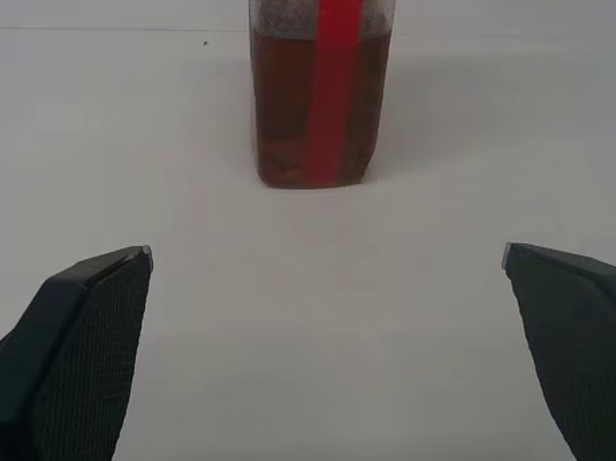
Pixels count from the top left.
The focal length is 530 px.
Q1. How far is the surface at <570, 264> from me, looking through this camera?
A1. 3.3 in

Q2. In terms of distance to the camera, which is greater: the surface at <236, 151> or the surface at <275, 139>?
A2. the surface at <236, 151>

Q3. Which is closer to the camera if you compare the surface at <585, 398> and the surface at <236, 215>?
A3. the surface at <585, 398>

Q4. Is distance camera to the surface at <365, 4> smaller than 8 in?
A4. yep

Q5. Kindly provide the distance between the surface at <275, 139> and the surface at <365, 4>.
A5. 2.0 in

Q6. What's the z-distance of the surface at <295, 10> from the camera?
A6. 5.8 in

